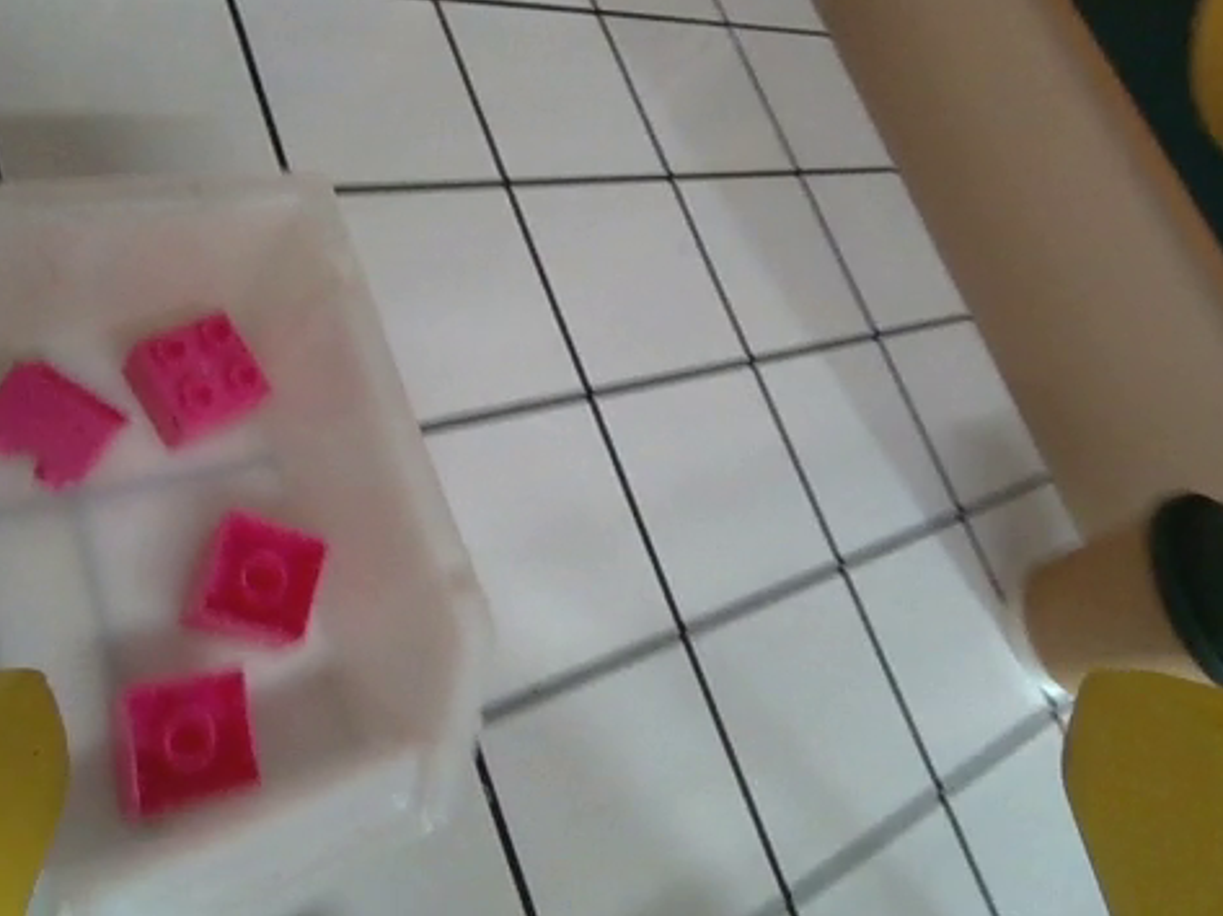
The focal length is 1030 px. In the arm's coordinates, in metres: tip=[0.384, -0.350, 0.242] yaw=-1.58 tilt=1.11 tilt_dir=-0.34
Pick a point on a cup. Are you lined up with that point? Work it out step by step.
Cup: pixel (1198, 601)
Spot straight below the gripper: (103, 866)
Gap right in the picture ~ 0.394 m
Gap up in the picture ~ 0.111 m
Picture right, in the arm's axes = (cos(yaw), sin(yaw)) = (cos(-1.58), sin(-1.58)) = (-0.009, -1.000)
Picture up, in the arm's axes = (-sin(yaw), cos(yaw)) = (1.000, -0.009)
Move = gap right * picture right + gap up * picture up = 0.394 * (-0.009, -1.000) + 0.111 * (1.000, -0.009) = (0.107, -0.395) m
New position = tip + move = (0.384, -0.350) + (0.107, -0.395) = (0.491, -0.745) m
Distance to move = sqrt(0.107**2 + (-0.395)**2) = 0.409 m
Lined up (within 0.02 m)? 0.409 >= 0.02, so no
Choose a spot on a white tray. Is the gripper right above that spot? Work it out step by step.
White tray: pixel (371, 472)
Spot straight below the gripper: (103, 866)
Gap right in the picture ~ 0.045 m
Gap up in the picture ~ 0.098 m
Picture right, in the arm's axes = (cos(yaw), sin(yaw)) = (cos(-1.58), sin(-1.58)) = (-0.009, -1.000)
Picture up, in the arm's axes = (-sin(yaw), cos(yaw)) = (1.000, -0.009)
Move = gap right * picture right + gap up * picture up = 0.045 * (-0.009, -1.000) + 0.098 * (1.000, -0.009) = (0.098, -0.046) m
New position = tip + move = (0.384, -0.350) + (0.098, -0.046) = (0.482, -0.396) m
Distance to move = sqrt(0.098**2 + (-0.046)**2) = 0.108 m
Lined up (within 0.02 m)? 0.108 >= 0.02, so no
